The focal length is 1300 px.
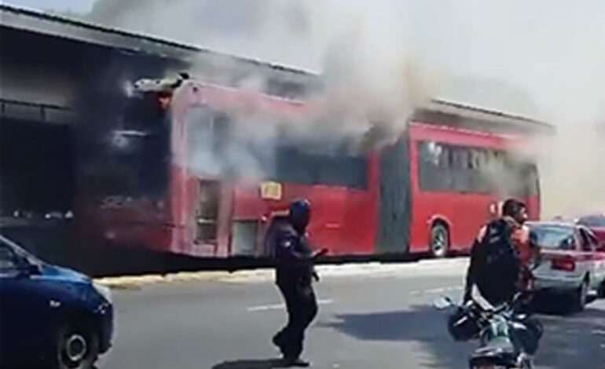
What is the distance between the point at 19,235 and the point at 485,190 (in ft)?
45.7

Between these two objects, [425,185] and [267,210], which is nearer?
[267,210]

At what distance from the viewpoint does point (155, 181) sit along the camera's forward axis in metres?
22.1

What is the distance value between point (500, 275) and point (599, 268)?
10783mm

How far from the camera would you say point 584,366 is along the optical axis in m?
13.8

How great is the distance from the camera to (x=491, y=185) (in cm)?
3338

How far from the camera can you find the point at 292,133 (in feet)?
81.2

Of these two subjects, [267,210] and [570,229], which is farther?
[267,210]

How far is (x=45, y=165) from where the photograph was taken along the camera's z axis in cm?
2556

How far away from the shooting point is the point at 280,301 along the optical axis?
19656 mm

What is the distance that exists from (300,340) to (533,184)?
21.0 metres

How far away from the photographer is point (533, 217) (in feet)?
110

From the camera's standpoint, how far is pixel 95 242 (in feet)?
75.5

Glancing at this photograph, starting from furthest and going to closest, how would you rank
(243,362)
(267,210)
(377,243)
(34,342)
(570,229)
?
(377,243) > (267,210) > (570,229) > (243,362) > (34,342)

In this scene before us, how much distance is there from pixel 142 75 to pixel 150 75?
1.32ft

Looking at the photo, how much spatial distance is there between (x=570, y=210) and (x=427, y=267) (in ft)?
22.4

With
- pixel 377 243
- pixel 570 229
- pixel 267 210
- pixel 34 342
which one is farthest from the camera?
pixel 377 243

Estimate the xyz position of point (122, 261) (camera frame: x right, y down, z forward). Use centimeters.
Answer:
(-325, 138, 2342)

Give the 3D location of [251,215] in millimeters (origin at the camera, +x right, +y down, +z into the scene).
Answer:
(-957, 577, 24094)

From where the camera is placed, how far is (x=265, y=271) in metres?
25.8

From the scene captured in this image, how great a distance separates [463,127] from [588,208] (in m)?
5.34

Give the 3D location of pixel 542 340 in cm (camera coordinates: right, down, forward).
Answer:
(294, 191, 1588)

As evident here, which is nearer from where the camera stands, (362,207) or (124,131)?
(124,131)
